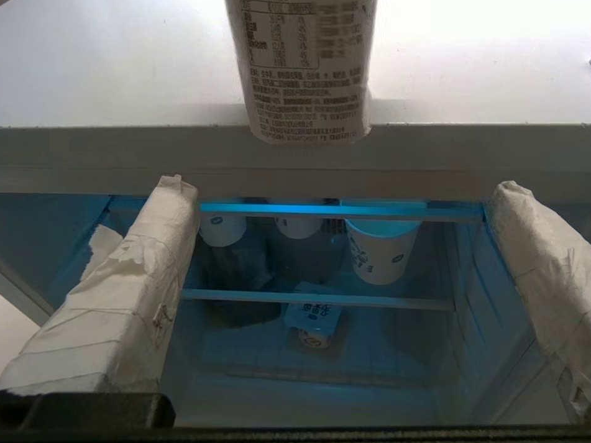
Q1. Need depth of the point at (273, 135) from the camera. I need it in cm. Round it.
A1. Roughly 14 centimeters

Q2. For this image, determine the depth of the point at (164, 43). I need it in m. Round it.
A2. Roughly 0.22 meters

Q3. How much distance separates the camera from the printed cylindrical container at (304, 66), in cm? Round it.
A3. Roughly 12 centimeters

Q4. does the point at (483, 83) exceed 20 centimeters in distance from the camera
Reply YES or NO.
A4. NO

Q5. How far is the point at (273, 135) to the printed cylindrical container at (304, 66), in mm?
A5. Roughly 31 millimeters

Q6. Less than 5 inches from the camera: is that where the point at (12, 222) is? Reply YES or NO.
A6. NO

